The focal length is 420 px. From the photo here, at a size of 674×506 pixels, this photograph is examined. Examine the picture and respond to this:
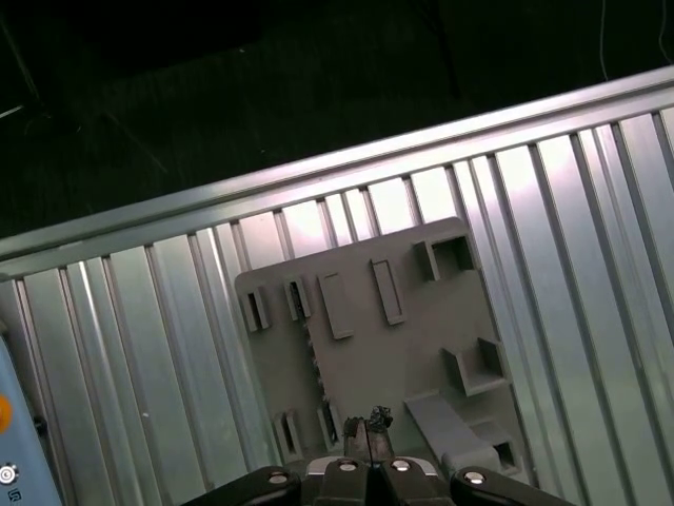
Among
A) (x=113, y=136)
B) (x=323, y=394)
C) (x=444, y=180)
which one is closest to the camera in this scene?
(x=323, y=394)

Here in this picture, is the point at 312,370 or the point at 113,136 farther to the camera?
the point at 113,136

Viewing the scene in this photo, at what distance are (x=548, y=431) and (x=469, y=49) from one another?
1.144 m

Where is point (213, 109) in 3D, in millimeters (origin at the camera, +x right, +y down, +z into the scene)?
(-357, -427, 1194)

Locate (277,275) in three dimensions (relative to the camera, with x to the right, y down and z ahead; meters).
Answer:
(-0.052, 0.016, 0.362)

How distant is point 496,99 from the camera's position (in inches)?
46.93

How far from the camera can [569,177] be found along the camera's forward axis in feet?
1.235

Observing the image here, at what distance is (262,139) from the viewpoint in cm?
119.0

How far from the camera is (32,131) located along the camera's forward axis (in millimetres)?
1179

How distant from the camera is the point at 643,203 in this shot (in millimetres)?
375

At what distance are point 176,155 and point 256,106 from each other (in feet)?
0.880

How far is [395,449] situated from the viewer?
0.359 m

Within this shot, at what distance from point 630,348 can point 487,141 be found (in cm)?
22.6

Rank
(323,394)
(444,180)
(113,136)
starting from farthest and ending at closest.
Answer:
(113,136) > (444,180) > (323,394)

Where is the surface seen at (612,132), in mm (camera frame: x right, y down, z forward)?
(253, -115, 379)

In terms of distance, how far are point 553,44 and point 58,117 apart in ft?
4.745

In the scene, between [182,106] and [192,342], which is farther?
[182,106]

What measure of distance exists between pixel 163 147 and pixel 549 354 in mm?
1143

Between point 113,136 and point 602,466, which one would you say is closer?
point 602,466

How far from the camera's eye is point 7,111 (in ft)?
3.363

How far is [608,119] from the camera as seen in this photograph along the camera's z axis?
0.377 m

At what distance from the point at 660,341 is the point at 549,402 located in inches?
4.54

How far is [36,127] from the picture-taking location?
1180 mm
